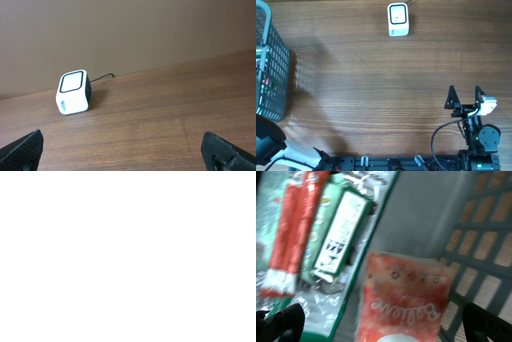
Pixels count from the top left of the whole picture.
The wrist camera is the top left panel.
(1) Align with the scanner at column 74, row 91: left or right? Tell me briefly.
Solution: Left.
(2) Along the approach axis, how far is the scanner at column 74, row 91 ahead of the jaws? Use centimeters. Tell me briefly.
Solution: Approximately 33.7 cm.
